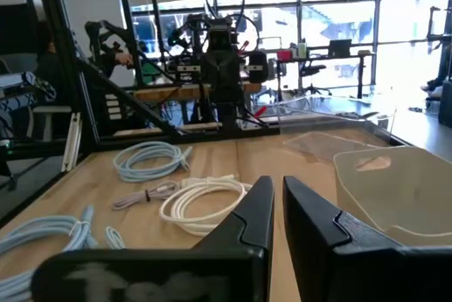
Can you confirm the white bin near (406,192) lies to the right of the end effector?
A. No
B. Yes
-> B. Yes
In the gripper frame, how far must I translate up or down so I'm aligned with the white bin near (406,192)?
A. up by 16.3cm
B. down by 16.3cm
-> B. down by 16.3cm
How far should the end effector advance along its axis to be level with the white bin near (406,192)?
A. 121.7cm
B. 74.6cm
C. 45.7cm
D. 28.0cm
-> D. 28.0cm
